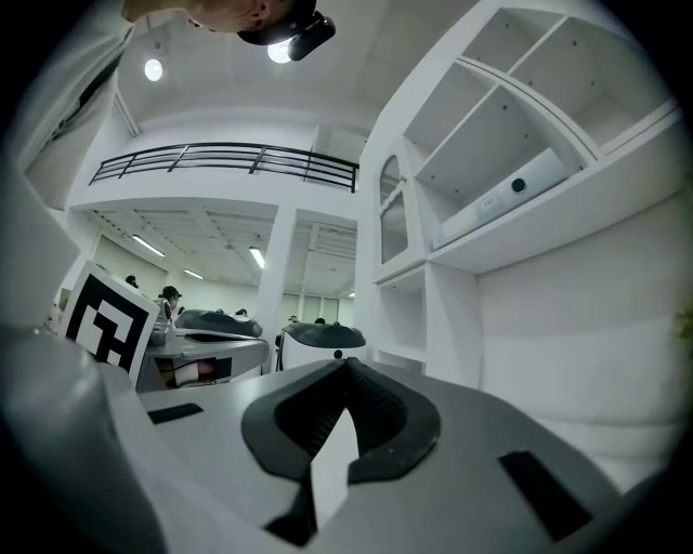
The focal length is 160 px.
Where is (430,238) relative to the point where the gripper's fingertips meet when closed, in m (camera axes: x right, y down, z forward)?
(0.239, -0.165, 0.319)

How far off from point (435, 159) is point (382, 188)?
0.34 meters

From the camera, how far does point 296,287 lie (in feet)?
16.87

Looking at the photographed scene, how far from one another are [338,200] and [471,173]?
176.1 centimetres

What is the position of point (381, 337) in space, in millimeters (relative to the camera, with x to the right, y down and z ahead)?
(128, 223, 591)

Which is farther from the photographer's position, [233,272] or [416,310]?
[233,272]

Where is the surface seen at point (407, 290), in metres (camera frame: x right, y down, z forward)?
(0.252, 0.052, 0.665)

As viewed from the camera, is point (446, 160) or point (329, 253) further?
point (329, 253)

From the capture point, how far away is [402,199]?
22.34 inches

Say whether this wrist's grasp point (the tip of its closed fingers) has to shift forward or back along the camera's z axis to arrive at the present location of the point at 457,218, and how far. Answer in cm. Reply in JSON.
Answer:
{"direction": "forward", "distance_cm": 20.6}

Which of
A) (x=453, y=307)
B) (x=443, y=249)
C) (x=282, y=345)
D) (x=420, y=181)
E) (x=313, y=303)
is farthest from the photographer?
(x=313, y=303)

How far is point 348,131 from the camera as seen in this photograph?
2.82m

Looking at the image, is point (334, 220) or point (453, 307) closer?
point (453, 307)

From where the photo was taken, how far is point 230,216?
2237 mm

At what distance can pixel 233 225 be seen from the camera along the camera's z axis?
2.44m

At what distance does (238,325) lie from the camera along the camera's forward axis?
0.75 meters

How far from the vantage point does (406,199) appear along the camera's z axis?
0.50 meters

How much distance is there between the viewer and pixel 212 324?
0.65 m

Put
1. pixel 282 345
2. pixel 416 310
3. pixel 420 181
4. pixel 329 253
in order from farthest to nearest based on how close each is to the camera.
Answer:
pixel 329 253
pixel 282 345
pixel 416 310
pixel 420 181

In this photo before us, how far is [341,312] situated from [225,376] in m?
5.81

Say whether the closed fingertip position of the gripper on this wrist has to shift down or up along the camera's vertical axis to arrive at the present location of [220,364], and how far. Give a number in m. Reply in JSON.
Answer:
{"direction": "down", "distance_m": 0.020}

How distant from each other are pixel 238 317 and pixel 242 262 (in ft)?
12.24

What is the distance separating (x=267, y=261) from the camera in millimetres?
1553

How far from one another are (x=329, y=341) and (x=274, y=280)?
3.200 ft

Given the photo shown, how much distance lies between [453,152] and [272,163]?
256.5 cm

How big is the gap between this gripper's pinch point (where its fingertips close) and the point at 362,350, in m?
0.92

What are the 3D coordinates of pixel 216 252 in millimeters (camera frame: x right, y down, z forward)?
(-3171, -616, 3294)
